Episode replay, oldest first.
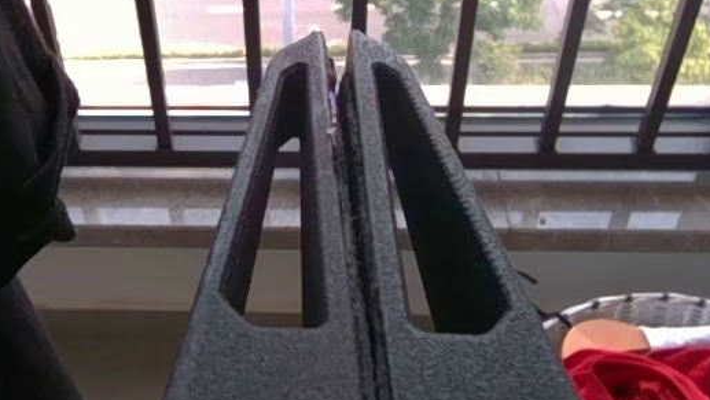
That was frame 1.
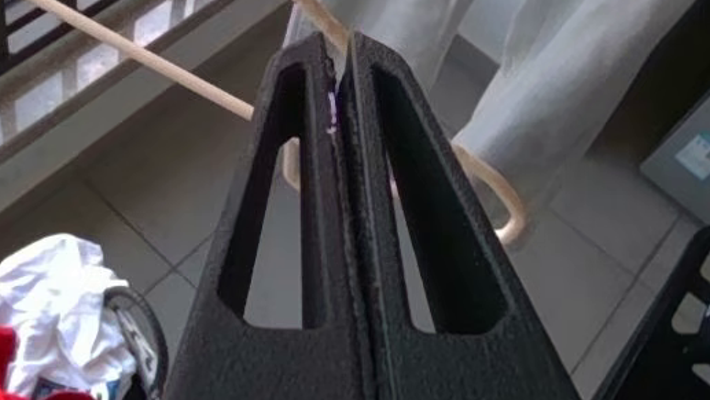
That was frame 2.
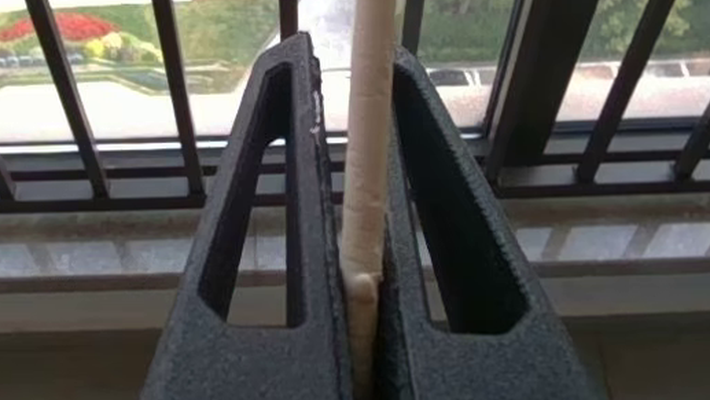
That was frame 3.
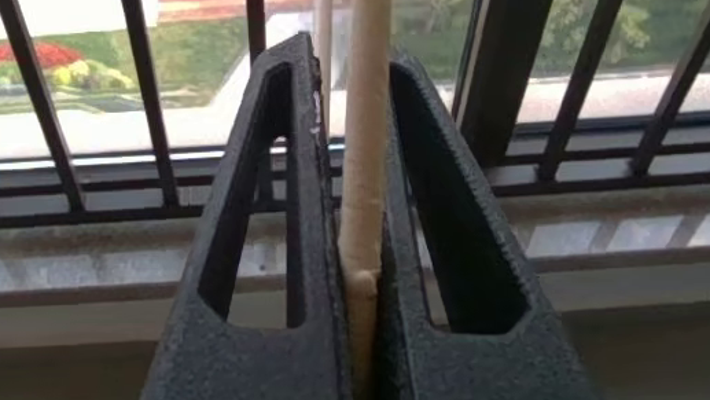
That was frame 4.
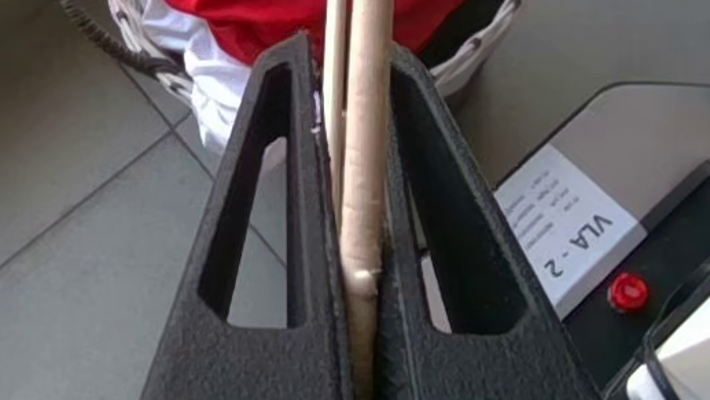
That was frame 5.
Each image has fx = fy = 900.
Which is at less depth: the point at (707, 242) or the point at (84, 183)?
The point at (707, 242).
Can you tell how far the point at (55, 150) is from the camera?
Around 106 cm.
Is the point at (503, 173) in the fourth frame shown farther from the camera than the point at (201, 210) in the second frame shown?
No.
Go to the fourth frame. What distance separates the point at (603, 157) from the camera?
Around 131 cm.
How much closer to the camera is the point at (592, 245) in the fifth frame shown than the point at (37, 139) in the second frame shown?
66 cm.
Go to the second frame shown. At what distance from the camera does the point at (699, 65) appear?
Around 182 cm.
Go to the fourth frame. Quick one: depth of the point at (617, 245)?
Around 132 cm.
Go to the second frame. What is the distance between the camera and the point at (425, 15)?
Around 98 cm.
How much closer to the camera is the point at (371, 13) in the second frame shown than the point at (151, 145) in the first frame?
19 cm.
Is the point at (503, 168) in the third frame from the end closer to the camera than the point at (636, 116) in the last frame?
No.
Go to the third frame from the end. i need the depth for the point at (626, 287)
Around 138 cm.
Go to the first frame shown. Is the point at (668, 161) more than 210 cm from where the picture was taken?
No.
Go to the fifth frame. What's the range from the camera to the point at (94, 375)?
Around 98 cm.
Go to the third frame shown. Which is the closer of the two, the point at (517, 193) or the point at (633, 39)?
The point at (633, 39).
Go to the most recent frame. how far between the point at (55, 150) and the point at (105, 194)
Around 9 cm.
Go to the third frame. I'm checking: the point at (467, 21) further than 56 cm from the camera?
Yes.
